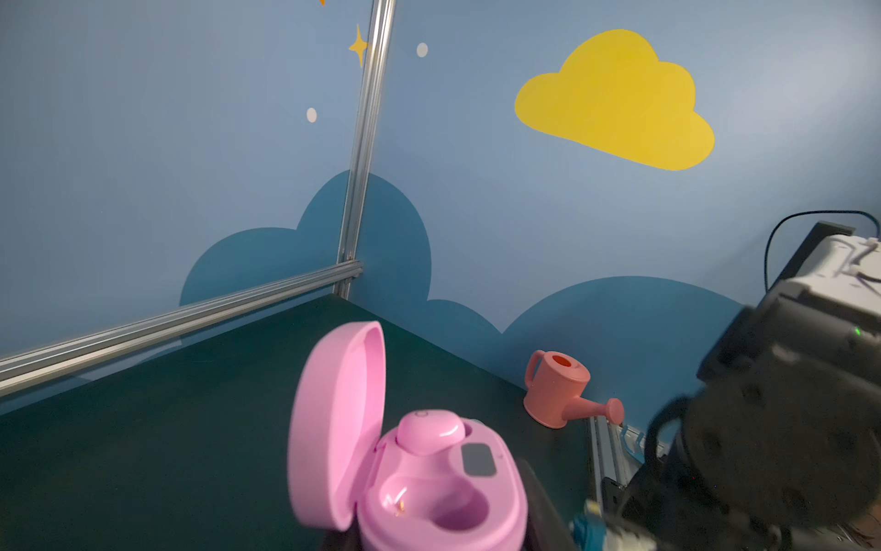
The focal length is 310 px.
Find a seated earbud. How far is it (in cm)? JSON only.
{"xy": [428, 432], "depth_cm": 8.5}
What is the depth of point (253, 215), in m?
0.559
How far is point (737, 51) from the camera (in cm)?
48.1
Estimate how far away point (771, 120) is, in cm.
48.7
